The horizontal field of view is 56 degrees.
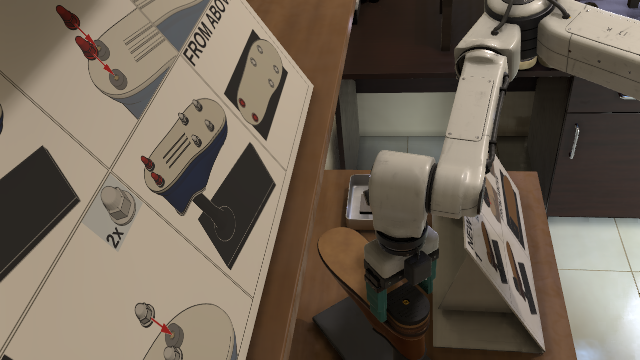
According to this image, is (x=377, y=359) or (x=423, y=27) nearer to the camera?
(x=377, y=359)

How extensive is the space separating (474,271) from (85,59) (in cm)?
84.7

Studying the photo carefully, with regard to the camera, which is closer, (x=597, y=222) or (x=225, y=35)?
(x=225, y=35)

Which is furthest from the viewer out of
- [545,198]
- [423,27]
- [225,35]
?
[545,198]

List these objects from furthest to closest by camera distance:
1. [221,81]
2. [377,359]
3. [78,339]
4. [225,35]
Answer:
[377,359] > [225,35] > [221,81] > [78,339]

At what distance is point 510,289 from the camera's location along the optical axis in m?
1.02

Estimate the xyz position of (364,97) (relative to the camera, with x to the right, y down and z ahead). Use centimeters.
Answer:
(20.3, -37.6, 277.5)

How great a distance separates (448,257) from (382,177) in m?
0.58

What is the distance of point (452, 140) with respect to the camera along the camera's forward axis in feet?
2.47

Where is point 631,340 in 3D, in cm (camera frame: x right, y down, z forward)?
(100.3, 51.7, 195.8)

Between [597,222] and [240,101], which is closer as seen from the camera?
[240,101]

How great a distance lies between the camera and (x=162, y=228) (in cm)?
36.8

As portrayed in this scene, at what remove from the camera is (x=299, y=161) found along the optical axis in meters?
0.54

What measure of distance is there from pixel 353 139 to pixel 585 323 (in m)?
1.15

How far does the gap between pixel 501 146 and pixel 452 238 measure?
1598mm

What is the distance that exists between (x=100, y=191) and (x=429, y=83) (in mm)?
2389

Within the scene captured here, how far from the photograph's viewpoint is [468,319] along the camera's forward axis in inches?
44.42

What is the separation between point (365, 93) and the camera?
276.0cm

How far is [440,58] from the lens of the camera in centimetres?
200.3

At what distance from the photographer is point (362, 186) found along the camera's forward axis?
1.44m

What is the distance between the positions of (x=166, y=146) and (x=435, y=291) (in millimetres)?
882

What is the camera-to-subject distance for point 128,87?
391mm

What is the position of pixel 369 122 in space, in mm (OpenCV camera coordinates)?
(233, -271, 2863)
